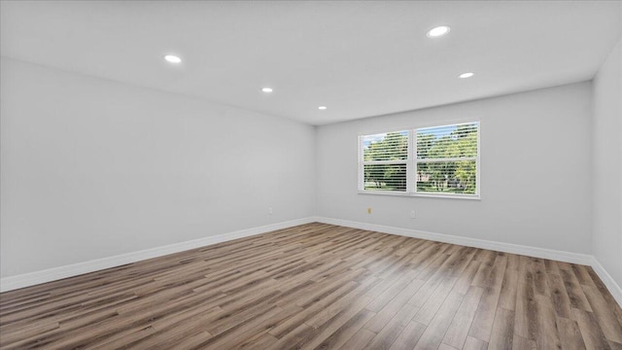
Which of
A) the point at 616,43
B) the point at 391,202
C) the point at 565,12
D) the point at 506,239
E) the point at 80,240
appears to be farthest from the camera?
the point at 391,202

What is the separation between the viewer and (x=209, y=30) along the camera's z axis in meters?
2.16

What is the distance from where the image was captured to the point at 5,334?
1909 mm

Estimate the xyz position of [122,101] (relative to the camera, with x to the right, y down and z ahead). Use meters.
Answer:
(-2.49, -0.97, 3.42)

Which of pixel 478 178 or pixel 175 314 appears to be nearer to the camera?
pixel 175 314

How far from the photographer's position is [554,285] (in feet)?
8.95

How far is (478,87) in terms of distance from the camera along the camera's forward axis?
358cm

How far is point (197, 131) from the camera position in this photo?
4188 millimetres

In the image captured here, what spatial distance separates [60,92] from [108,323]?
264 cm

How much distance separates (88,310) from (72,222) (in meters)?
1.34

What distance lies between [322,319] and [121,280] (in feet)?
7.68

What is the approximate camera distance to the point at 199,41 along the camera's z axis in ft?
7.67

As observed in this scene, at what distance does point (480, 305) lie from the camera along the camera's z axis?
7.54ft

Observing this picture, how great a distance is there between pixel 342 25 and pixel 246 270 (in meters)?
2.79

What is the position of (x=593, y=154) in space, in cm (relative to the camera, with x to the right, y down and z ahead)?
(356, -26, 325)

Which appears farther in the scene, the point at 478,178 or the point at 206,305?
the point at 478,178

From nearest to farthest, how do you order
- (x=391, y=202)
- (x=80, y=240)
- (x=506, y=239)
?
(x=80, y=240)
(x=506, y=239)
(x=391, y=202)

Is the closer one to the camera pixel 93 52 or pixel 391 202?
pixel 93 52

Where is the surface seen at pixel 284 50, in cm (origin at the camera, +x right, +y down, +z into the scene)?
(-26, -121, 250)

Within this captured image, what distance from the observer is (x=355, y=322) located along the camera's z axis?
6.67 feet

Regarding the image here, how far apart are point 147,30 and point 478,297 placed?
3818 millimetres

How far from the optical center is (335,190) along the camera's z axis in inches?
239

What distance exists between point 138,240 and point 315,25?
138 inches
